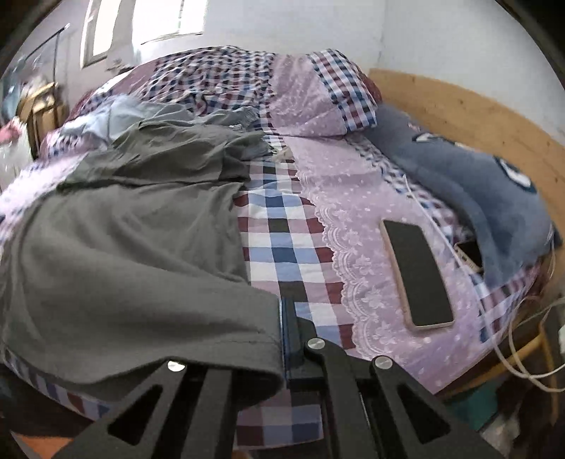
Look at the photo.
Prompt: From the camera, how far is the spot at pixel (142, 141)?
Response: About 406 mm from the camera.

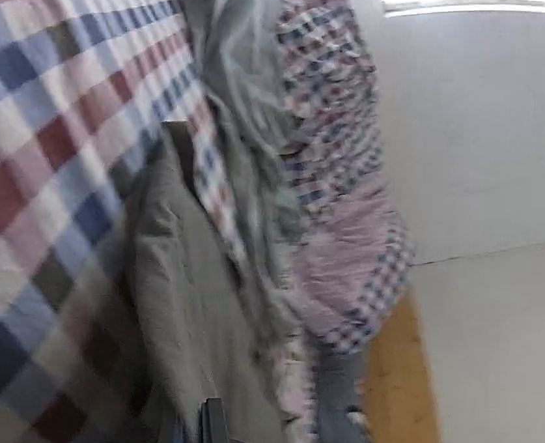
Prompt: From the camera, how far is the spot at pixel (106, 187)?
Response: About 225 mm from the camera.

